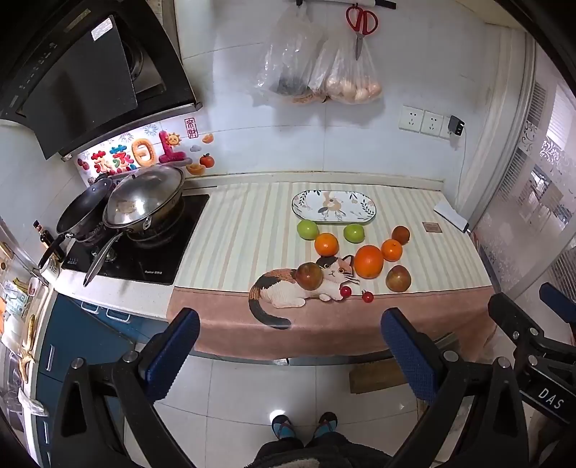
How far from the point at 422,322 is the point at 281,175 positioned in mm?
691

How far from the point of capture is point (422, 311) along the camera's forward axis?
47.4 centimetres

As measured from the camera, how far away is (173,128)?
65.5cm

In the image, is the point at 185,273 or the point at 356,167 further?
the point at 356,167

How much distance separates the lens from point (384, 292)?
52.2cm

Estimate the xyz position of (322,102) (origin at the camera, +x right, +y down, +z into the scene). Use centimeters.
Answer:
(9.6, -41.8, 54.8)

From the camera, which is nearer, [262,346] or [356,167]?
[262,346]

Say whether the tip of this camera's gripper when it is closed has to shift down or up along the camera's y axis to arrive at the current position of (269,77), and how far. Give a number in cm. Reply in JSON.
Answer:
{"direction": "up", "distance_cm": 45.1}

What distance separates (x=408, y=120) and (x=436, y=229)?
400 mm

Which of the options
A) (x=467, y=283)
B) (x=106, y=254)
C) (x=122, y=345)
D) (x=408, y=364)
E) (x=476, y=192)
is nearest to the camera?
(x=408, y=364)

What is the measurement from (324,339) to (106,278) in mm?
733

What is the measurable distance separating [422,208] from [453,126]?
1.161 ft

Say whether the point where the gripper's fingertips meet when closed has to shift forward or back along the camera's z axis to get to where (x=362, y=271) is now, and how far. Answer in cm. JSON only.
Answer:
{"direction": "forward", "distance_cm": 39.4}

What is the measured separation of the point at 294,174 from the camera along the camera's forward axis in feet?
2.67

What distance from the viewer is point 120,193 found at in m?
0.52

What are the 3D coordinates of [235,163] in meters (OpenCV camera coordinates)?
(-0.211, -0.311, 0.794)

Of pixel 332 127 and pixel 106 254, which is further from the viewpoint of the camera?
pixel 332 127

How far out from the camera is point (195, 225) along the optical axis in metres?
0.70

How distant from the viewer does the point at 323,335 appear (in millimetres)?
486

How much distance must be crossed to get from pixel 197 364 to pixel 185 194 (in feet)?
3.16

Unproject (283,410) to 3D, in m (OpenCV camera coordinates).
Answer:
(-0.034, 0.880, 0.930)

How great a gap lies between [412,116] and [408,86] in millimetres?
113

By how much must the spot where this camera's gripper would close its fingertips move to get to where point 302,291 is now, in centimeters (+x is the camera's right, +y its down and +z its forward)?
(3.1, 8.0, 40.6)

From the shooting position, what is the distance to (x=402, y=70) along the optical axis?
47.0cm

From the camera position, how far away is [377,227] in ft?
2.20

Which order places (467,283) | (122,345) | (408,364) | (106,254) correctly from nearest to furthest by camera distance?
(408,364), (106,254), (467,283), (122,345)

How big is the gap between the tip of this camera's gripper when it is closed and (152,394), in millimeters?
92
